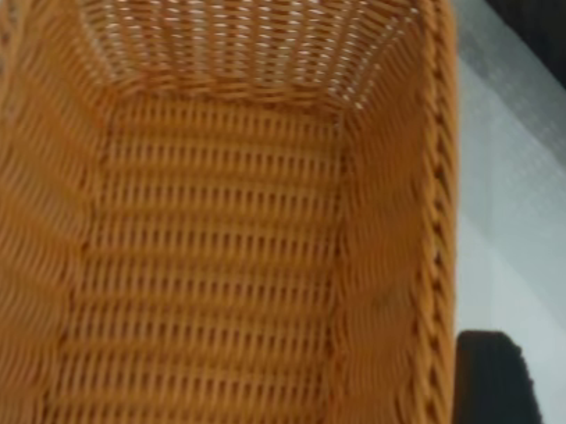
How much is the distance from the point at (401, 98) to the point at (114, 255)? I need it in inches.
6.2
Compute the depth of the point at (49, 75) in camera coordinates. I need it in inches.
15.9
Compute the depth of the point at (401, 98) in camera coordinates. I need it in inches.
16.1
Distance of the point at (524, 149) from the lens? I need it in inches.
18.6
